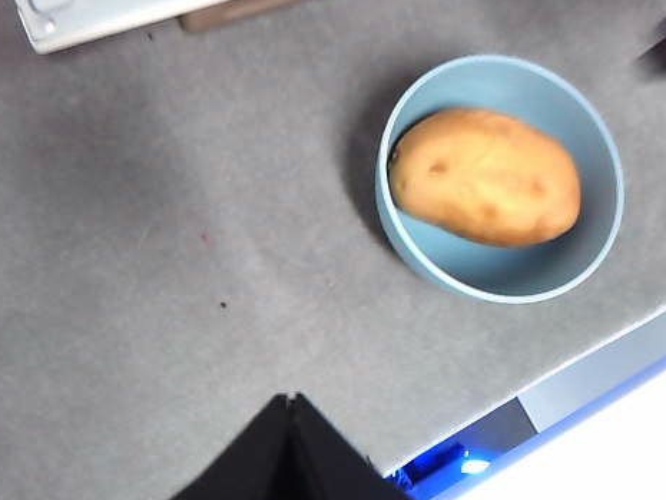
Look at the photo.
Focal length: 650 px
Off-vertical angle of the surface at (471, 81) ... 24°
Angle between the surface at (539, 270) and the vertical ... 23°
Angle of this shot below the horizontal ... 71°
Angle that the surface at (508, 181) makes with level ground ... 12°
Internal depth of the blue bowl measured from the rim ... 5.3 cm
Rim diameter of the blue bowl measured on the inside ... 11.3 cm
